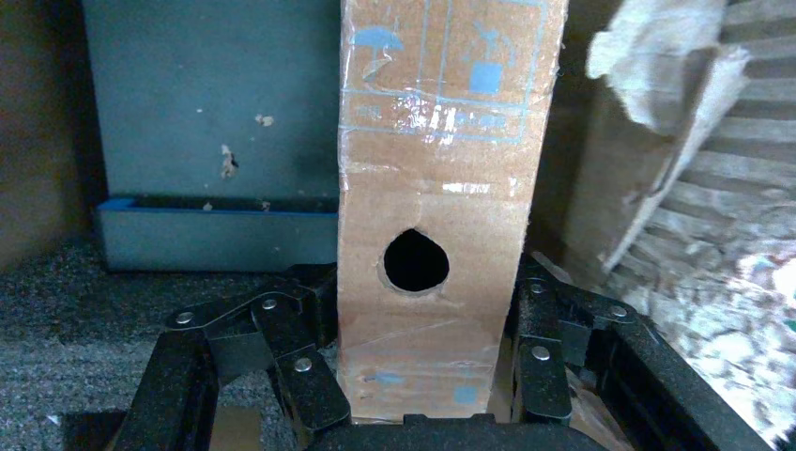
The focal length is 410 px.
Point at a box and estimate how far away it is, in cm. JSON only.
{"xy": [449, 60], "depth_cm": 9.7}
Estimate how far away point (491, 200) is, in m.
0.11
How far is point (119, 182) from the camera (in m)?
0.26
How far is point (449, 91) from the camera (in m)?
0.10
